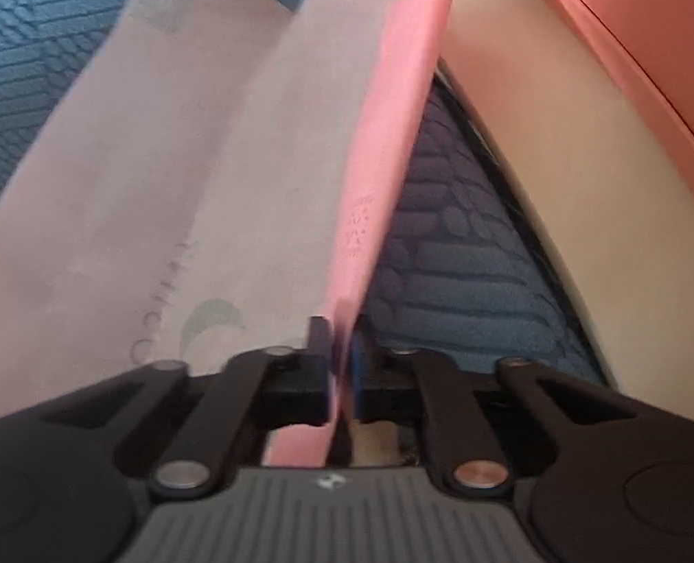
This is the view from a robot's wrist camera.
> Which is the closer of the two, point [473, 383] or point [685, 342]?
That would be point [473, 383].
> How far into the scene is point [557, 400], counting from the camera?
About 79 millimetres.
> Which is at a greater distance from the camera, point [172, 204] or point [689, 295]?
Point [172, 204] is the farther one.
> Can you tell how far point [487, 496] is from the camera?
Point [487, 496] sits about 56 millimetres away.
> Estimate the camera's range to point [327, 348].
Close to 108 millimetres.
